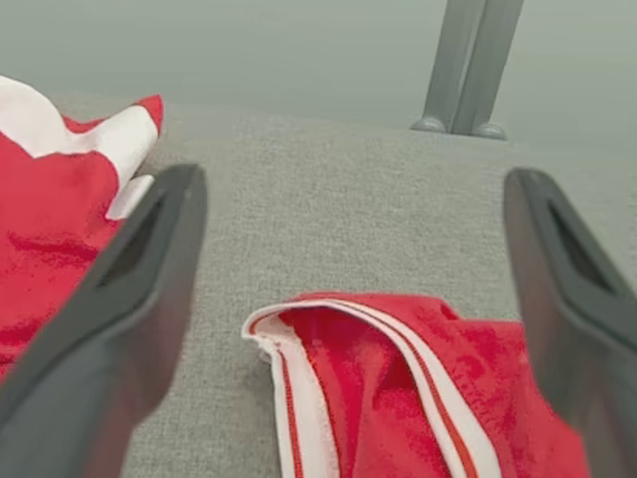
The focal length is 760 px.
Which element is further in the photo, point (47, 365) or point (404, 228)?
point (404, 228)

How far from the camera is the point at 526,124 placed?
2.672ft

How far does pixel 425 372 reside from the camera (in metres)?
0.258

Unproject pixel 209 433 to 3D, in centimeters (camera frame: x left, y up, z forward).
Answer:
(3.7, -6.6, 26.7)

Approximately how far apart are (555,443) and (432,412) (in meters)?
0.038

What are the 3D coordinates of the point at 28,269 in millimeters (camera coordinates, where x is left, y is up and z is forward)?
(107, -11, 284)

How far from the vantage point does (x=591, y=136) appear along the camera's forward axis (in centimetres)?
82.5

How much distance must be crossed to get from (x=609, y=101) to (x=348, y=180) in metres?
0.504

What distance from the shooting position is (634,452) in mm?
69

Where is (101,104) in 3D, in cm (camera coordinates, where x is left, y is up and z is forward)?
(13.3, 8.3, 46.0)

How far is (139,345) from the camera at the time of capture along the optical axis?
0.083 meters

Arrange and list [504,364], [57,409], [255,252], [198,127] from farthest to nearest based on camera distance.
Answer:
[198,127], [255,252], [504,364], [57,409]

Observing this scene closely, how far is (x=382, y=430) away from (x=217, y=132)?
247 mm

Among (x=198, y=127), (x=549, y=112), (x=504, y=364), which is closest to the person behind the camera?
(x=504, y=364)

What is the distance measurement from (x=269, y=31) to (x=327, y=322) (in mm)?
523

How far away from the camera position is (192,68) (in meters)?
0.768

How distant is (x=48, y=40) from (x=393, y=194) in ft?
1.608

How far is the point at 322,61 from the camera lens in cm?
76.8

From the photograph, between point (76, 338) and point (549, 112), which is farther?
point (549, 112)

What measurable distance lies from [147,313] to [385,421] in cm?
17.9

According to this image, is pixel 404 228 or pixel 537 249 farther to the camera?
pixel 404 228

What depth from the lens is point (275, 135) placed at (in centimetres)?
45.3

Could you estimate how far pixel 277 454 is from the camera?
0.265 meters
